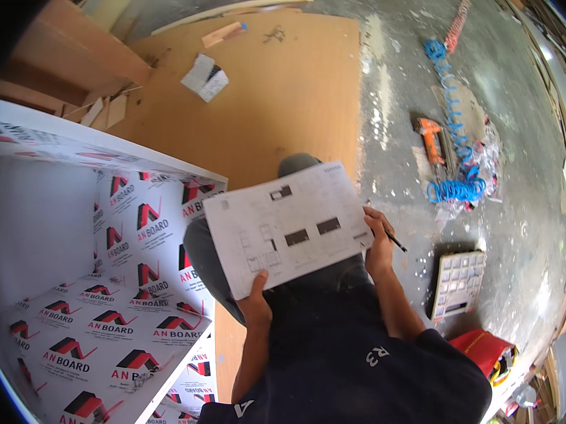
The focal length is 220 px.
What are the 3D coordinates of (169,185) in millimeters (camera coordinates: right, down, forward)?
(-398, -95, 687)

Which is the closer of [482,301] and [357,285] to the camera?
[357,285]

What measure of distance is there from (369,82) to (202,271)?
36.08 inches

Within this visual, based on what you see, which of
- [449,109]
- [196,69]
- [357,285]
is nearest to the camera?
[357,285]

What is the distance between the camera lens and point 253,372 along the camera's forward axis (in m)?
0.358

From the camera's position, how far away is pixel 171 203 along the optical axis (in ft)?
2.271

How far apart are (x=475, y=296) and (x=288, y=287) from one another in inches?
35.66

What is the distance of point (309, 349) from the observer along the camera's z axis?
366 mm

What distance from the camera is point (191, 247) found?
560mm

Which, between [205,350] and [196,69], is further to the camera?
[205,350]

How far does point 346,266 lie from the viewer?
43.9cm

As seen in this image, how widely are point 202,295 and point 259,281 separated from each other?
409 millimetres

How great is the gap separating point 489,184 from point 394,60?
2.306ft

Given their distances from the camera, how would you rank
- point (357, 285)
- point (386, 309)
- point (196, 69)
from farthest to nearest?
1. point (196, 69)
2. point (357, 285)
3. point (386, 309)

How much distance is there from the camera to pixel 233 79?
0.717 metres

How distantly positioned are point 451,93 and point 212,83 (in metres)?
1.053

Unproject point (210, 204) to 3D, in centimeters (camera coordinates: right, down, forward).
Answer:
(-14.9, -1.6, 43.5)

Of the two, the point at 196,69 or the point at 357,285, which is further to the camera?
the point at 196,69

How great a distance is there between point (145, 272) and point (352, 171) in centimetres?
84.9

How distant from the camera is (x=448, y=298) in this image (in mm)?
666

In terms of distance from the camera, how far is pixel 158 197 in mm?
694

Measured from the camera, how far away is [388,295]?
1.235ft

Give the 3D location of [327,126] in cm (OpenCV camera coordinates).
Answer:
(14.7, -29.2, 69.1)
